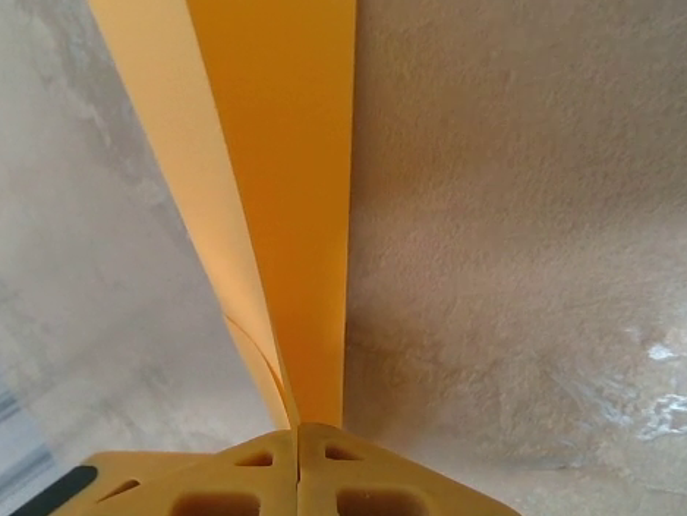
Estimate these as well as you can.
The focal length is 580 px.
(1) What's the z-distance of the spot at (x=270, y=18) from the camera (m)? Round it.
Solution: about 0.12 metres
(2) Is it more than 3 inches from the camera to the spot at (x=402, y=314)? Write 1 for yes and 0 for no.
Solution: 1
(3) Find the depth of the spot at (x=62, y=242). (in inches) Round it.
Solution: about 11 inches
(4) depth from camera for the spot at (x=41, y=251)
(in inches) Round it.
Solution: about 12 inches
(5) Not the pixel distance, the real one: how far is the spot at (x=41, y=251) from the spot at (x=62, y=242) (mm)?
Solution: about 36 millimetres
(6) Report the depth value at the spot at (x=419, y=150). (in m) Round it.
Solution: about 0.12 metres
